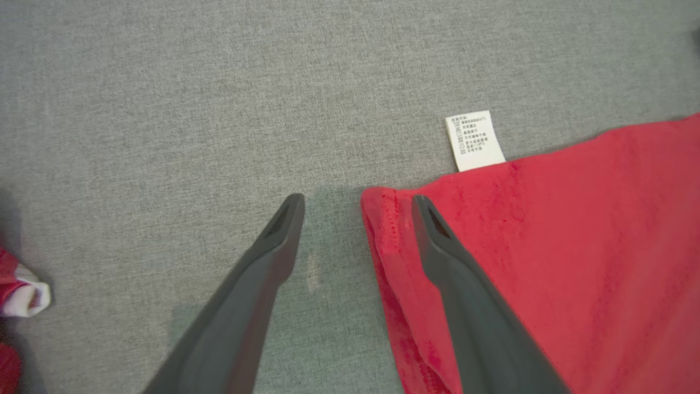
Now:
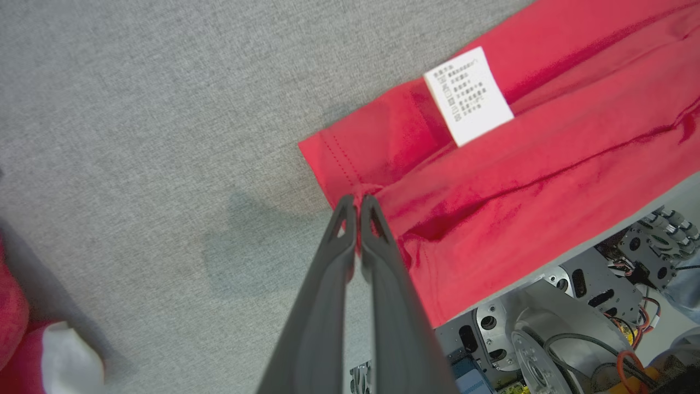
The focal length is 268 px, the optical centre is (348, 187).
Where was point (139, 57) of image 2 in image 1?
[250, 233]
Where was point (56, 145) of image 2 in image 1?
[127, 293]
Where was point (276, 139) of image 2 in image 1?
[359, 343]
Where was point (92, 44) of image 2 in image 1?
[208, 208]
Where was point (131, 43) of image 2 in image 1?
[247, 218]
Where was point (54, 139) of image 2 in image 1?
[128, 286]
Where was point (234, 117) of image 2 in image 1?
[323, 312]
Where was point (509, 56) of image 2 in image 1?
[600, 304]
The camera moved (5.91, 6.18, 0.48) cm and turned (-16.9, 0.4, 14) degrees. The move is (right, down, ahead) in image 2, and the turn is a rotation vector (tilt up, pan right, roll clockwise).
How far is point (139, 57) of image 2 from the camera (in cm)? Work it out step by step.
In image 1: (250, 233)
Lens distortion: too large to triangulate
Estimated depth ≈ 13.4 cm
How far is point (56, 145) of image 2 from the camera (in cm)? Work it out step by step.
In image 1: (127, 293)
Lens distortion: too large to triangulate
Estimated depth ≈ 13.8 cm
